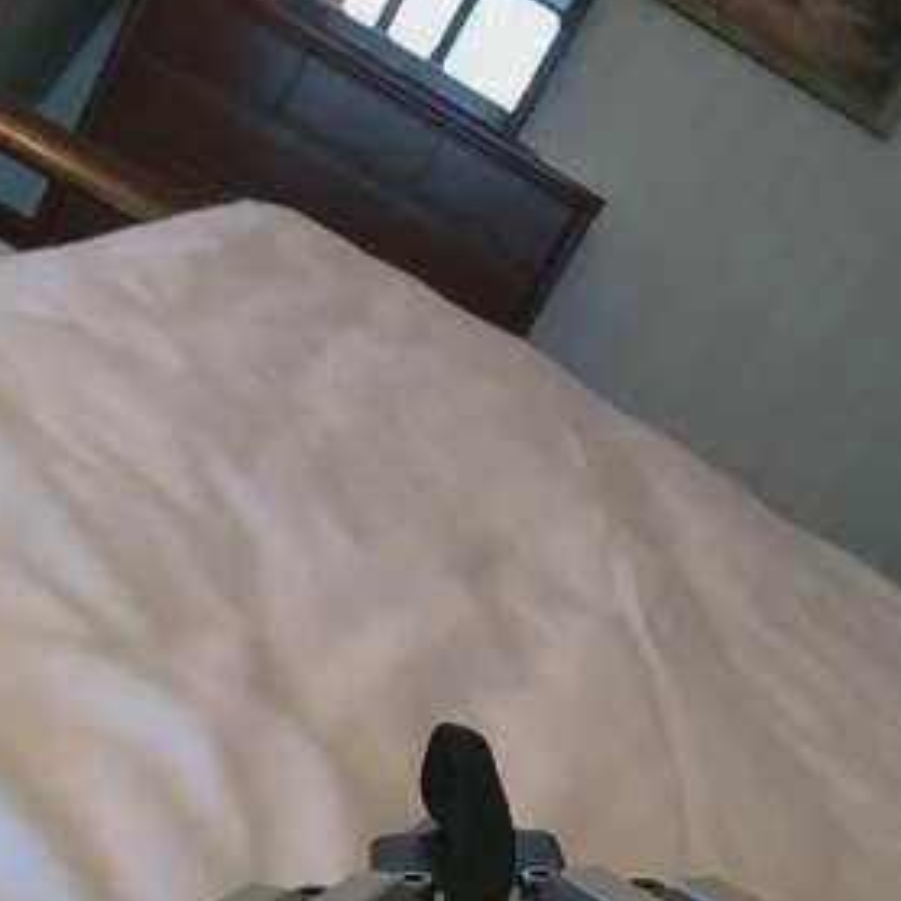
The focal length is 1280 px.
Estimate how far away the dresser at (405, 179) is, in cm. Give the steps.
Real size ≈ 113.7 cm
Opposite edges: (117, 36), (566, 260)
Size in pixels = sqrt((566 - 117)^2 + (260 - 36)^2) = 502 px
Depth = focal length * real size / size in pixels = 1280 * 113.7 / 502 = 289.9 cm
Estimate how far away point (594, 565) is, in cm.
72.4
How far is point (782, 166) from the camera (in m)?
3.35
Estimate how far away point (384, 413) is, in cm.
82.2
